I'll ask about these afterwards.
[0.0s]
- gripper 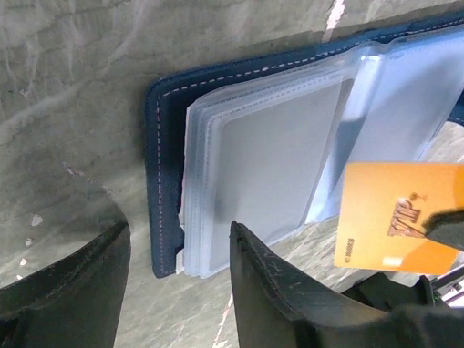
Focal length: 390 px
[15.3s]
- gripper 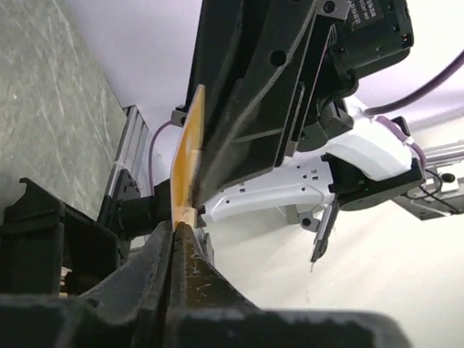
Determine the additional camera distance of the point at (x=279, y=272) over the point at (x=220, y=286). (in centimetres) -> approximately 148.9 cm
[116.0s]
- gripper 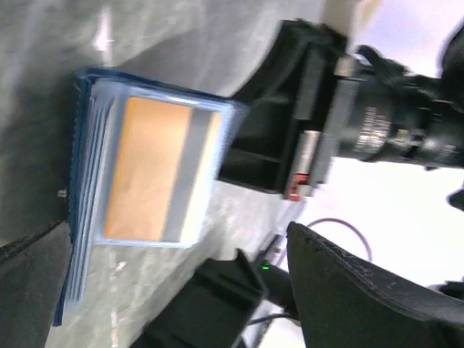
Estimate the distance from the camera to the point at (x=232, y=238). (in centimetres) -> approximately 52.1 cm
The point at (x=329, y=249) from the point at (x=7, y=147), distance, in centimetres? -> approximately 13.3 cm
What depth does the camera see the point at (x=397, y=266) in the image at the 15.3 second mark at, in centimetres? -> approximately 152.9 cm
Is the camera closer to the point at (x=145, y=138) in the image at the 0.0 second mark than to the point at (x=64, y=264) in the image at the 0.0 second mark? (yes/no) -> no
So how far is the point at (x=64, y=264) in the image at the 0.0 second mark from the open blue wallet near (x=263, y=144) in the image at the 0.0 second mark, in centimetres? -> approximately 7.3 cm
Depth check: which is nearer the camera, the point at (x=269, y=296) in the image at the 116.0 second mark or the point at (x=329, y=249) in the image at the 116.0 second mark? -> the point at (x=329, y=249) in the image at the 116.0 second mark
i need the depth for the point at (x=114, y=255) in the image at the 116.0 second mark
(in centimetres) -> approximately 26.5 cm
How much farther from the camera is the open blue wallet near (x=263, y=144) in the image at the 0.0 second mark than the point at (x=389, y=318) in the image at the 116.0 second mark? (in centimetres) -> 6.0 cm
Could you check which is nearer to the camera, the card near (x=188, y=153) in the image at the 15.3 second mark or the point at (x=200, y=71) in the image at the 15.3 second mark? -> the card near (x=188, y=153) in the image at the 15.3 second mark
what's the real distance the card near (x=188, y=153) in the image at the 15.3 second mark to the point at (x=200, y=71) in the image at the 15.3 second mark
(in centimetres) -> approximately 4.8 cm
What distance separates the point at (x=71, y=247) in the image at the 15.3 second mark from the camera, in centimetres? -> approximately 44.9 cm
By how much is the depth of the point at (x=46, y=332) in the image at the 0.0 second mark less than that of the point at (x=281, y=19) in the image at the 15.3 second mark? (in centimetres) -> 12.2 cm
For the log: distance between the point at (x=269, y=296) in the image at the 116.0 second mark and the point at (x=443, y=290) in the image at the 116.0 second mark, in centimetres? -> approximately 28.7 cm
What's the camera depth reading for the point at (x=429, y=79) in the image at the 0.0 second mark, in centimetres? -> approximately 16.5 cm
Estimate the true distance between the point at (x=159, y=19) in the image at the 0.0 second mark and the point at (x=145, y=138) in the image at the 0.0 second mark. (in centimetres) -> approximately 3.7 cm
